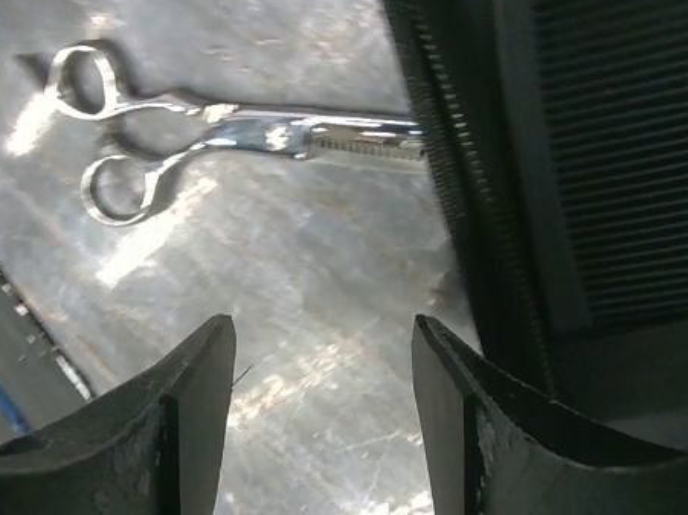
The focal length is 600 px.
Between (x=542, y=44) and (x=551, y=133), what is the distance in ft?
0.049

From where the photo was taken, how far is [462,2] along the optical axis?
10.3 centimetres

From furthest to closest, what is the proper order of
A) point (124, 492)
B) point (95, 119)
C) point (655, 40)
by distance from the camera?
point (95, 119) > point (655, 40) > point (124, 492)

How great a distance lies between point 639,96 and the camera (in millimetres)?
99

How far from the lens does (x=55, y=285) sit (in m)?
0.229

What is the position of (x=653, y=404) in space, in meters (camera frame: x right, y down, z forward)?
(0.057, 0.027, 0.112)

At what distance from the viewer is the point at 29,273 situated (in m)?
0.233

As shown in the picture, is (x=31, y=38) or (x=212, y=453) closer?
(x=212, y=453)

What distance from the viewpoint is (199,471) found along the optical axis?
4.26 inches

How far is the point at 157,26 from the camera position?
161 mm

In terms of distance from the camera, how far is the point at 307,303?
6.93 inches

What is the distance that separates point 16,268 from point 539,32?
21.8 cm

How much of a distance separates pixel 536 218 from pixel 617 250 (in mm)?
15

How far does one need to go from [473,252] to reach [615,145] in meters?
0.031

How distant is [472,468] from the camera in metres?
0.091

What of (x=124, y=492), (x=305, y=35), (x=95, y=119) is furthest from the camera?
(x=95, y=119)

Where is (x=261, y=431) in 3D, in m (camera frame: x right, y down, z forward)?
(-0.029, 0.061, 0.208)

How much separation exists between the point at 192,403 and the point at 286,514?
13.7 cm

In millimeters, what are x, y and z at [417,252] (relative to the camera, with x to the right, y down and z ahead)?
(19, -1, 153)

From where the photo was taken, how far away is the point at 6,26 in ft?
0.609

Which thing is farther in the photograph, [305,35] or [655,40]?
[305,35]

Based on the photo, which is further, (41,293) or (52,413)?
(52,413)

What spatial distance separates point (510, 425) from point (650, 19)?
69 millimetres
